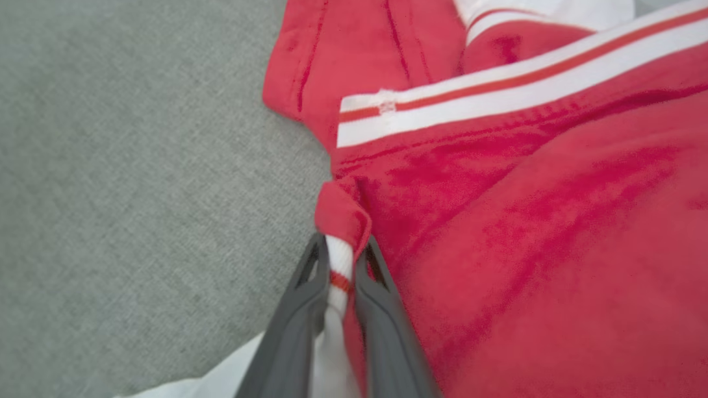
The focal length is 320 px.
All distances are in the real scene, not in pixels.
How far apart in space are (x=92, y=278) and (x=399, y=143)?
0.374 feet

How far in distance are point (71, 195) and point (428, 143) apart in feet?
0.42

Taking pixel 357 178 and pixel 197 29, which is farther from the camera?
pixel 197 29

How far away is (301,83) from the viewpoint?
12.3cm

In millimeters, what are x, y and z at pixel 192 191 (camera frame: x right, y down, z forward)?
(-60, -3, 116)

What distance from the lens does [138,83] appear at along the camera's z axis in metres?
0.13

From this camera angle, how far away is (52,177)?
0.370 ft

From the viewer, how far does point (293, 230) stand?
115 millimetres

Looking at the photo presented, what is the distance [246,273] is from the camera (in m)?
0.11

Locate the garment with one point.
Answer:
(547, 220)

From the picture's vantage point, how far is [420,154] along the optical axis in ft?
0.35

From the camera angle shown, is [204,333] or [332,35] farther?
[332,35]

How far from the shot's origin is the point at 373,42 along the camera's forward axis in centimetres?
13.0

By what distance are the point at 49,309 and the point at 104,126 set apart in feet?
0.22

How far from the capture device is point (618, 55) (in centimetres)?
10.1

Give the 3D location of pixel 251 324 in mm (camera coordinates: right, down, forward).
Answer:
(-34, 42, 106)

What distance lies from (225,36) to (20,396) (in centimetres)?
15.2
